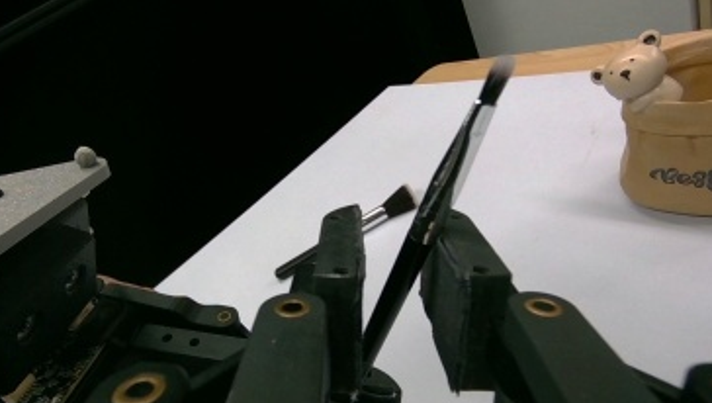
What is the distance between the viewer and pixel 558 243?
27.5 centimetres

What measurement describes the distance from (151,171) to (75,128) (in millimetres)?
203

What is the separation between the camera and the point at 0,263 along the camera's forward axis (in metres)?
0.115

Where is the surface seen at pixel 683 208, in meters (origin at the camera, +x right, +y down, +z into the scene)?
(0.184, 0.004, 0.238)

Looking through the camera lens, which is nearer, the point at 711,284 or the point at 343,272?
the point at 343,272

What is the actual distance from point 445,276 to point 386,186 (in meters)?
0.352

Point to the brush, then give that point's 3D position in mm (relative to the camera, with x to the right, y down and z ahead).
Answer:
[431,216], at (16, 3, 88)

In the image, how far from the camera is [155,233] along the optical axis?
3.894ft

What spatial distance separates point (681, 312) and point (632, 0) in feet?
4.659

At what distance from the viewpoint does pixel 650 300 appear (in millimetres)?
219

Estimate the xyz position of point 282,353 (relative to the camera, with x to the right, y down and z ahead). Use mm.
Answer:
(-10, 22, 60)

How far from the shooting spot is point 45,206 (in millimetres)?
112

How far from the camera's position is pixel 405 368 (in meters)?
0.256

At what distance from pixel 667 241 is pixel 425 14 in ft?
4.838

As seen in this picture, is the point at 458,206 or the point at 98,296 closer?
the point at 98,296

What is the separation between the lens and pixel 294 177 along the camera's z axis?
57.0 cm

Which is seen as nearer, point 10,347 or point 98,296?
point 10,347

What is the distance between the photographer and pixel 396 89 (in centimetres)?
64.4
